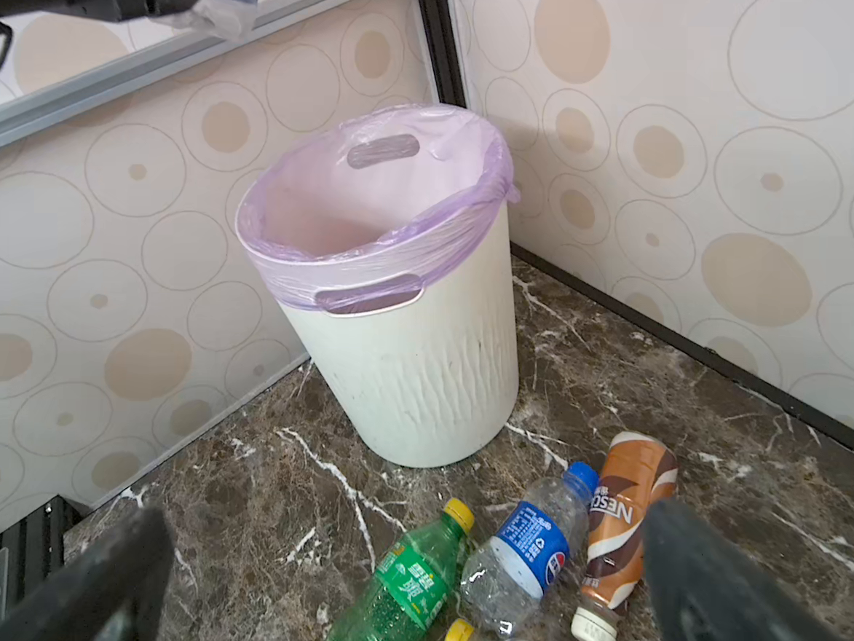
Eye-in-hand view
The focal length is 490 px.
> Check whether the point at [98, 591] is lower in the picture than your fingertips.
Yes.
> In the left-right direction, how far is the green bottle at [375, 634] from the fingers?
Left by 0.023 m.
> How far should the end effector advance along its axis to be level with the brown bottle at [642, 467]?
0.241 m.
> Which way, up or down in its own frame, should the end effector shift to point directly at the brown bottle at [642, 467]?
Down.
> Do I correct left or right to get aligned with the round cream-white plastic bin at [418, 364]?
Right.
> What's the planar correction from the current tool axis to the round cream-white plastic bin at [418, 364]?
Right by 0.015 m, then down by 0.197 m.
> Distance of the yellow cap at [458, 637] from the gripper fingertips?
0.382 m.
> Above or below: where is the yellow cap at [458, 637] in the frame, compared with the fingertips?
Below.
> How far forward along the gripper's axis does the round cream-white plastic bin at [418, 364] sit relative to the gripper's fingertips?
0.288 m.
